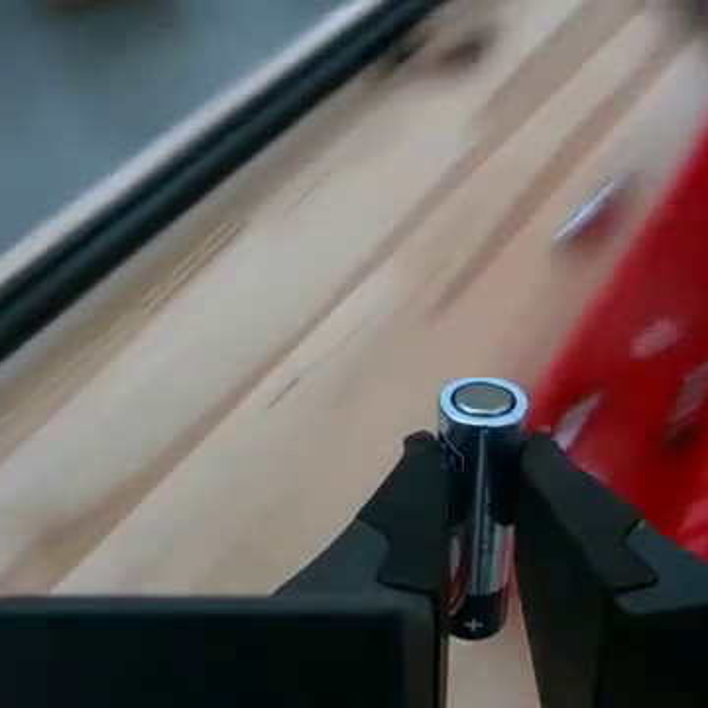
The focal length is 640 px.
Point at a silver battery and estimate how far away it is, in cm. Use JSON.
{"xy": [484, 404], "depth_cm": 9.9}
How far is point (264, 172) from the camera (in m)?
0.359
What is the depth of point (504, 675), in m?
0.281
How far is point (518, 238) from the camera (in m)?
0.371
